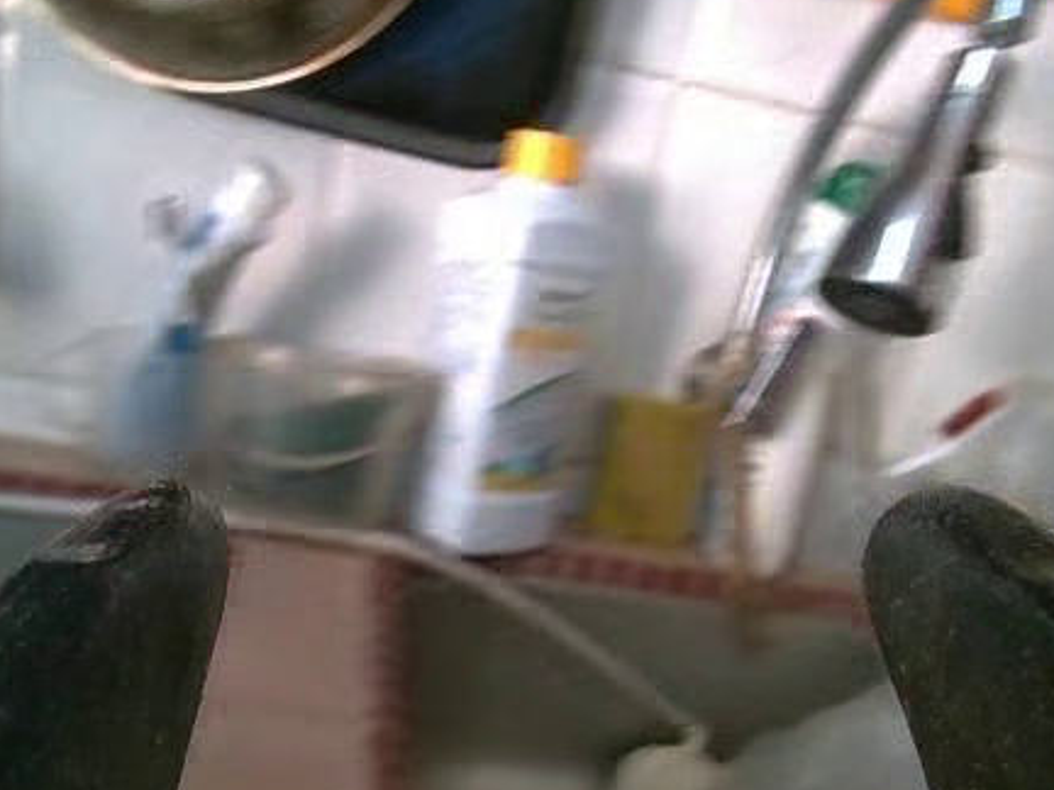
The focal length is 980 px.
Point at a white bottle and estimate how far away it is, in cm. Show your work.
Position in the image: (513, 369)
Edge pixels: (492, 555), (534, 130)
Span in the image = √((534 - 492)² + (555 - 130)²) = 427 px
Real span ≈ 22.9 cm
Distance = focal length × real span / span in the image = 980 × 22.9 / 427 = 52.6 cm
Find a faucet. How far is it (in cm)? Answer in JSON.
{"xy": [901, 198], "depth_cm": 38.4}
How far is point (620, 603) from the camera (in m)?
0.578
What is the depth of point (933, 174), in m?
0.382
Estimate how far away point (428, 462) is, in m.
0.547
